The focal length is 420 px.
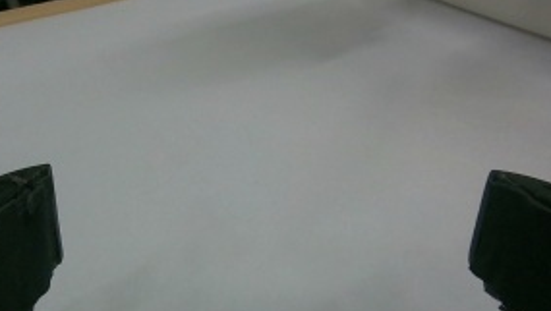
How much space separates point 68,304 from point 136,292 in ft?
0.09

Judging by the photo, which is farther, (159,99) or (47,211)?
(159,99)

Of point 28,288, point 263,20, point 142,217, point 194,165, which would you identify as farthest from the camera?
point 263,20

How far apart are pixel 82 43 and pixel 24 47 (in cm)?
4.5

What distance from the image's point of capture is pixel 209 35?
350 millimetres

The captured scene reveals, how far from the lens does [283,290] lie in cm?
17.1

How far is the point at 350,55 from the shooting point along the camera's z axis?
0.34m

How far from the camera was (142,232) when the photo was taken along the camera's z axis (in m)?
0.19

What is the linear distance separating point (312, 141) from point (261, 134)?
0.098 feet

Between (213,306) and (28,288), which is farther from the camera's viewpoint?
(213,306)

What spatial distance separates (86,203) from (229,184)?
0.07 m

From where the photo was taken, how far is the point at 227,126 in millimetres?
254

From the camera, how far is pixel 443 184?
23.0 cm

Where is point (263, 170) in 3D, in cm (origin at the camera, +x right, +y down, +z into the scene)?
(-0.7, 0.8, 22.6)

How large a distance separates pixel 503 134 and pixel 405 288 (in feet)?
0.46

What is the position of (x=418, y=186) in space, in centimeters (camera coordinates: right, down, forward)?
(7.4, 1.6, 22.8)

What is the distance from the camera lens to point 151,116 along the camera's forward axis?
256 mm

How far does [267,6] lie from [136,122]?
0.21 meters

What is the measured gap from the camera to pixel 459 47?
1.177 ft

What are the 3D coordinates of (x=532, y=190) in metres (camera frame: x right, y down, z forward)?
(0.046, 0.006, 0.081)

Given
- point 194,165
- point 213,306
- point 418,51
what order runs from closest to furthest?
point 213,306, point 194,165, point 418,51

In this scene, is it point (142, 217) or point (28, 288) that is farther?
point (142, 217)

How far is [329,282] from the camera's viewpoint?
176mm
